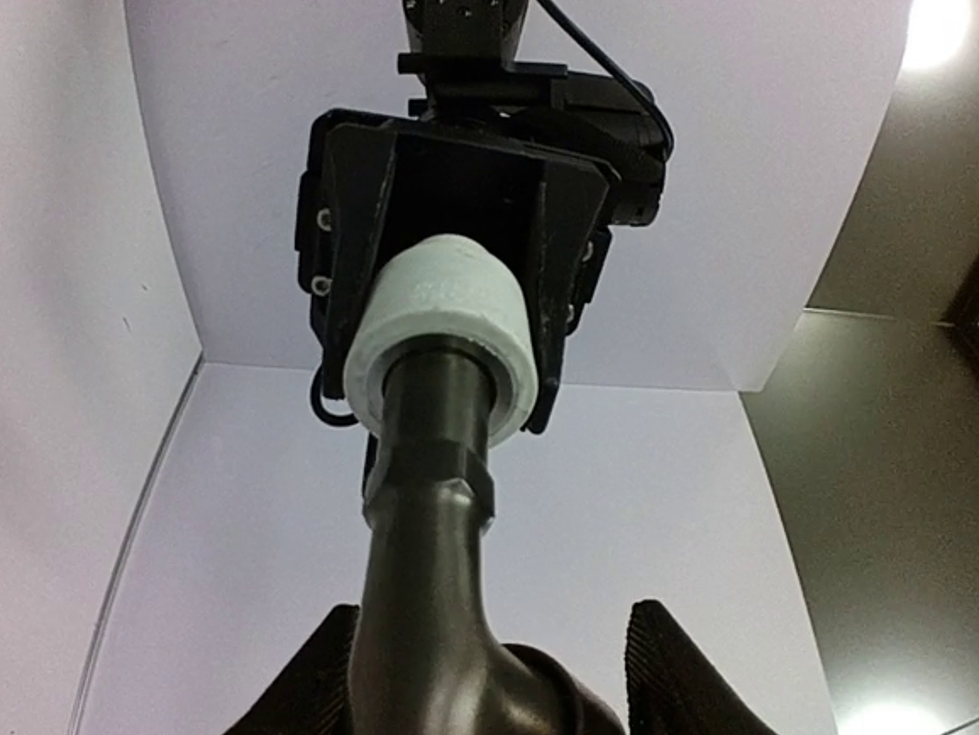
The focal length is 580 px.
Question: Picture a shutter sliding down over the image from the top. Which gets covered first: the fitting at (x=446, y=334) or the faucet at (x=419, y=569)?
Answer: the fitting

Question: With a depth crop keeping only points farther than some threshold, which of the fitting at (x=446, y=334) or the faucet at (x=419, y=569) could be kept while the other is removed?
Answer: the fitting

